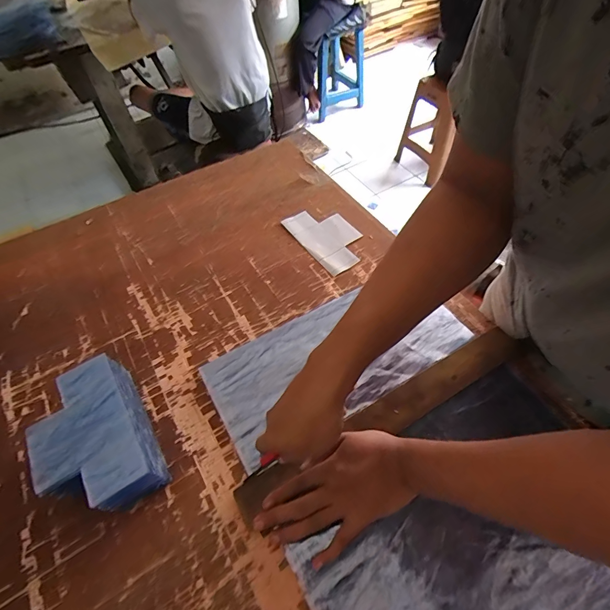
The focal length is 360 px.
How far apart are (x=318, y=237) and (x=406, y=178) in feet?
5.692

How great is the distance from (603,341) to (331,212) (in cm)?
51.5

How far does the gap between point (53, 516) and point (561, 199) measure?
59.3 cm

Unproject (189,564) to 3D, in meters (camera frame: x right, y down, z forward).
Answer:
(-0.126, 0.282, 0.387)

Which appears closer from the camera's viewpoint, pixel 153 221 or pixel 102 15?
pixel 153 221

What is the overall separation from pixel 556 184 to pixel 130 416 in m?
0.472

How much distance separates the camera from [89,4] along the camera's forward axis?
5.082 ft

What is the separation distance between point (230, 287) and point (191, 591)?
0.406 metres

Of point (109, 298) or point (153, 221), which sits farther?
point (153, 221)

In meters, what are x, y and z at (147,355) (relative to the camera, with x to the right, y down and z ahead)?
(-0.238, 0.076, 0.538)

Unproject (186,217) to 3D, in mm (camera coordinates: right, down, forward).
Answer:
(-239, -176, 715)

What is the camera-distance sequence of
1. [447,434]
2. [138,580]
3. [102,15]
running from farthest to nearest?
1. [102,15]
2. [447,434]
3. [138,580]

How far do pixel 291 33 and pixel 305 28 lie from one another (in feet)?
0.484

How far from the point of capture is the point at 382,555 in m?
0.383

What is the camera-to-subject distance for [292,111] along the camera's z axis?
2.441 m

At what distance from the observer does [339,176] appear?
2346mm

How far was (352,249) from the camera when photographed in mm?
657

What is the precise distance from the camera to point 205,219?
712 millimetres

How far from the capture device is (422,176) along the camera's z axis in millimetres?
2193

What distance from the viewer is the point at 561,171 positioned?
0.226m

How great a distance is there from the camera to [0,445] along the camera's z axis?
1.537 feet

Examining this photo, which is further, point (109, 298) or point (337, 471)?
point (109, 298)

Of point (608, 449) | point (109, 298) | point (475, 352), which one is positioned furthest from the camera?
point (109, 298)
